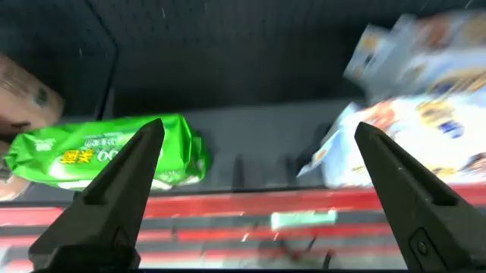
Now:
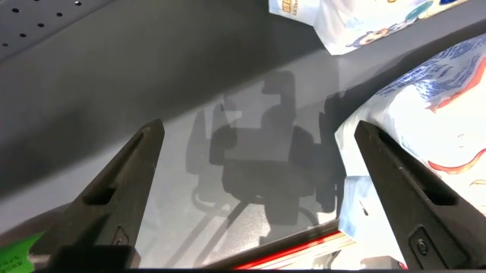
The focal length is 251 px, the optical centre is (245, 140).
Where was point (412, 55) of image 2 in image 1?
hidden
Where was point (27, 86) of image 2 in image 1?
[177, 58]
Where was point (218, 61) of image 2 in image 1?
[304, 84]
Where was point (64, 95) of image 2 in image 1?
[200, 70]
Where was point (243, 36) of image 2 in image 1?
[322, 76]
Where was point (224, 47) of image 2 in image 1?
[309, 78]
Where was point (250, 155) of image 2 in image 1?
[309, 137]
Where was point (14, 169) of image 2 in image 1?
[151, 100]
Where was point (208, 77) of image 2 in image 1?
[296, 90]
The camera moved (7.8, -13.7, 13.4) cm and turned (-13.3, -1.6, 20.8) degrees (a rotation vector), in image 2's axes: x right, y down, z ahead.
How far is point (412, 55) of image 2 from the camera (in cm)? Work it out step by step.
Same point in image 1: hidden, so can't triangulate
Estimated depth: about 20.7 cm
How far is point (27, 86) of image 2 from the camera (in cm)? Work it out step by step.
Same point in image 1: (177, 58)
Lens distortion: small
With the camera's turn undone = (177, 58) rotated by (13.3, 1.6, -20.8) degrees = (140, 22)
Shift in x = 140 - 27 = 113 px
Pixels from centre = 140 - 245 = -105 px
Depth = (focal length * move right - pixels from centre * move ahead) / shift = (251 * 7.8 - (-105) * 13.4) / 113 = (1957.8 - (-1407)) / 113 = 3364.8 / 113 = 29.8 cm
